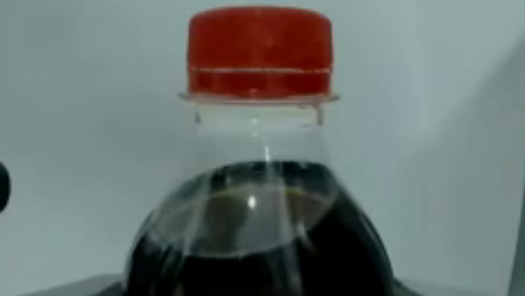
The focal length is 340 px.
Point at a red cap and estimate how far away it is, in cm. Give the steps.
Location: (260, 51)
Opposite edges: (260, 7), (260, 101)
Span in pixels = 101 − 7 = 94 px
Actual span ≈ 2.2 cm
Depth = focal length × actual span ÷ span in pixels = 340 × 2.2 ÷ 94 = 8.0 cm
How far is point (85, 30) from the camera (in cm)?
24.8
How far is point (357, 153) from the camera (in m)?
0.42
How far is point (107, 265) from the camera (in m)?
0.29
